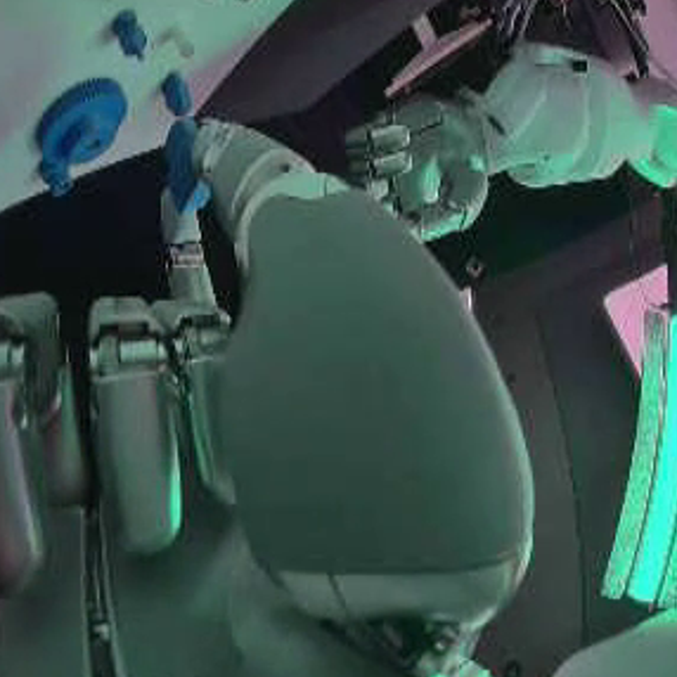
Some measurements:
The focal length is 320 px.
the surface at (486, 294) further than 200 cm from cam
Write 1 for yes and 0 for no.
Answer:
1
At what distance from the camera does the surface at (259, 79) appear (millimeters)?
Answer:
294 mm
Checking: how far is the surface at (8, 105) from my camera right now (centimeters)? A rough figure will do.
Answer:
7 cm
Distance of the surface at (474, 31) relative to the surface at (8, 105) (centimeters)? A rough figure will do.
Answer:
160 cm
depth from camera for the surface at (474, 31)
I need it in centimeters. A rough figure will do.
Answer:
109 cm
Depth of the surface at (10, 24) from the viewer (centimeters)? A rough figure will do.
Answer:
5 cm
